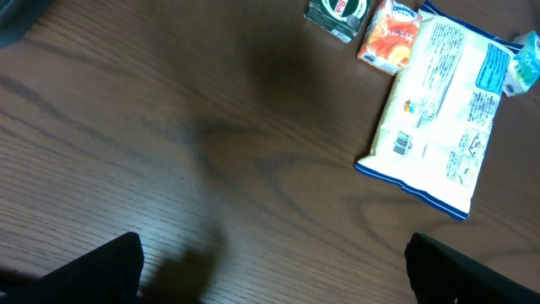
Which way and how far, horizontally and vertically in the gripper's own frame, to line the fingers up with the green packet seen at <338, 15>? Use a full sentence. The gripper should go 7.2 centimeters to the right and 7.6 centimeters up.
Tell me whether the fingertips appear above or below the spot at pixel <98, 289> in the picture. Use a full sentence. The fingertips appear above the spot at pixel <98, 289> in the picture.
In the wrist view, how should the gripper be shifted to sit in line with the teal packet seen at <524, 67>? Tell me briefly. Correction is 32.0 centimeters to the right and 1.7 centimeters up.
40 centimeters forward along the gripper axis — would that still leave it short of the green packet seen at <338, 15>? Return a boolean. false
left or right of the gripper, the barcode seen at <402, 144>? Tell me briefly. Right, as far as I can tell.
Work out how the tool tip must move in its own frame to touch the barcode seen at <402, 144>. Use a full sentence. You'd move 14.1 centimeters to the right, 5.0 centimeters down and 19.8 centimeters forward.
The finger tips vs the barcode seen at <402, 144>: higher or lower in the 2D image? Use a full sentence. In the 2D image, the finger tips appear lower than the barcode seen at <402, 144>.
